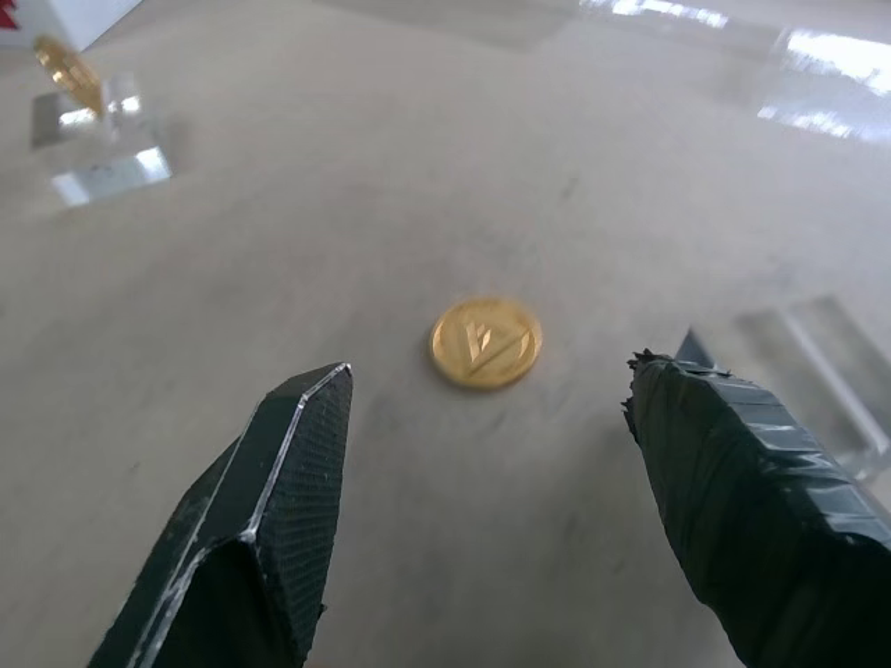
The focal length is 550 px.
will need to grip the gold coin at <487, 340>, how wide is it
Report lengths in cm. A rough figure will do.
About 2 cm across.
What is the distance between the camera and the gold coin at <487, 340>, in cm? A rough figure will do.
That's 12 cm.
